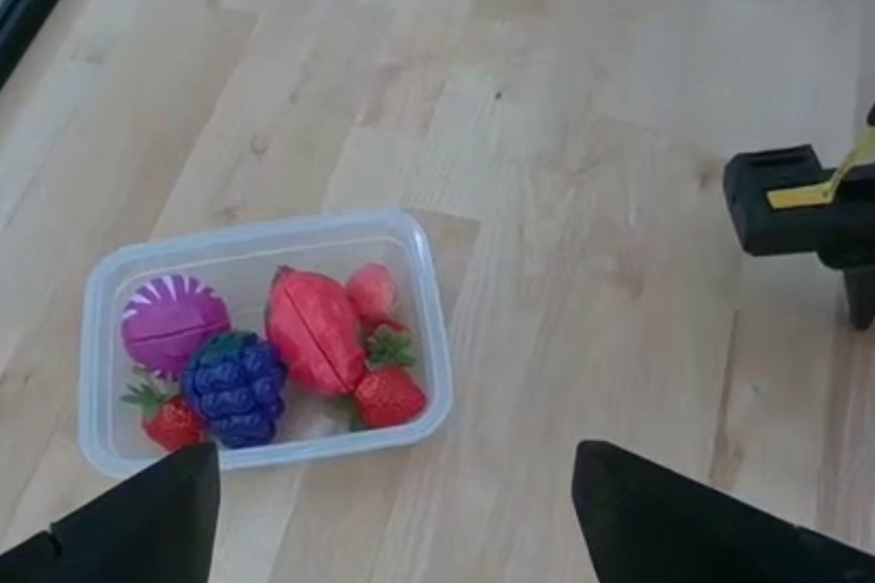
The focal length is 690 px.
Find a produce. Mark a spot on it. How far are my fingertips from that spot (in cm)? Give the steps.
Where the fingertips would meet: pixel (403, 478), depth ≈ 11.0 cm
Produce: pixel (234, 372), depth ≈ 31.5 cm
Forward = object depth - fingertip depth = 31.5 - 11.0 = 20.5 cm
Right of the fingertips ≈ -5.9 cm
Down from the fingertips ≈ -1.3 cm
Straight-line distance = sqrt(forward^2 + right^2 + down^2) = sqrt(20.5^2 + (-5.9)^2 + (-1.3)^2) = 21.4 cm
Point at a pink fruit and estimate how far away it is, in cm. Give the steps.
Location: (176, 316)
Edges: (131, 358), (209, 286)
Size in the image = sqrt((209 - 131)^2 + (358 - 286)^2) = 106 px
Real size ≈ 5.3 cm
Distance = focal length * real size / size in the image = 690 * 5.3 / 106 = 34.5 cm
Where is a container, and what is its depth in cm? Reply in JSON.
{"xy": [327, 244], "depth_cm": 35.7}
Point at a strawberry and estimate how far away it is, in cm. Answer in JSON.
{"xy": [172, 425], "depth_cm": 33.7}
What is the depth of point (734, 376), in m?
0.345
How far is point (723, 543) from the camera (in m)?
0.071
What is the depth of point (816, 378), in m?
0.340
